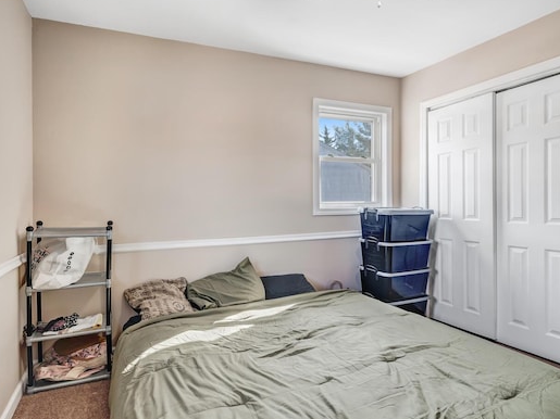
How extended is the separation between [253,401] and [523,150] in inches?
108

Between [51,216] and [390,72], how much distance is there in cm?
336

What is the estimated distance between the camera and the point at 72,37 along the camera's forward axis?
234 centimetres

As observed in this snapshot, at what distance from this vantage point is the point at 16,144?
189 cm

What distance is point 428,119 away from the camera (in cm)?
345

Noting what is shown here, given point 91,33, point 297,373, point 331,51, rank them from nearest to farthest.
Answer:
point 297,373
point 91,33
point 331,51

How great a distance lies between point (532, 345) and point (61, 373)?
338 cm

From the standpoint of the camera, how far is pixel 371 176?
3685 mm

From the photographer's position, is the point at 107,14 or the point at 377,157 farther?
the point at 377,157

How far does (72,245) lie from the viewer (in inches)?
81.2

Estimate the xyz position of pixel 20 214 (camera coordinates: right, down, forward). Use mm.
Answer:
(-1609, 31, 1956)

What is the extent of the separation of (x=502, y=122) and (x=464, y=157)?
395mm

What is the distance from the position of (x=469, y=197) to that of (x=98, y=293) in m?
3.19

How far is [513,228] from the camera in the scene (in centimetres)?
278

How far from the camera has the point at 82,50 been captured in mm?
2367

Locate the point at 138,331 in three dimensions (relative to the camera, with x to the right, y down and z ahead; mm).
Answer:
(-858, 742, 1949)

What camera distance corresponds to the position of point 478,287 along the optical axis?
3002 millimetres

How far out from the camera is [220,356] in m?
1.60

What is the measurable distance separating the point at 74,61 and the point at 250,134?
1.43 metres

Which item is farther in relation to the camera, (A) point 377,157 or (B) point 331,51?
(A) point 377,157

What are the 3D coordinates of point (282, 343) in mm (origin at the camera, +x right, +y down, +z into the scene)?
(8, 723, 1781)

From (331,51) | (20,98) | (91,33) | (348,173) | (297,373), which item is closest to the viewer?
(297,373)
